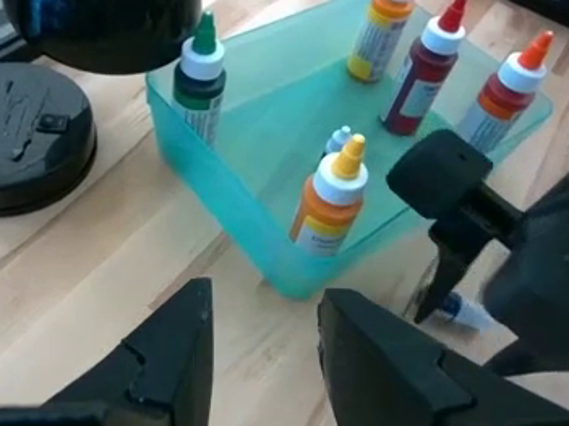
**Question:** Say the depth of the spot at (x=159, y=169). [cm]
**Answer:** 38.5

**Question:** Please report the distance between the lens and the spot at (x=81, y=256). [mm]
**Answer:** 331

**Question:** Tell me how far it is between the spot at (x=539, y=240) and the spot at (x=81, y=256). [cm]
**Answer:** 25.9

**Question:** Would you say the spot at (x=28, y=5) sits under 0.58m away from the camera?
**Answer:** yes

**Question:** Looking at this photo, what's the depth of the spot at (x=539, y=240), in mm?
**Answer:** 240

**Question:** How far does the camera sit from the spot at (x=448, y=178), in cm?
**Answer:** 28.5

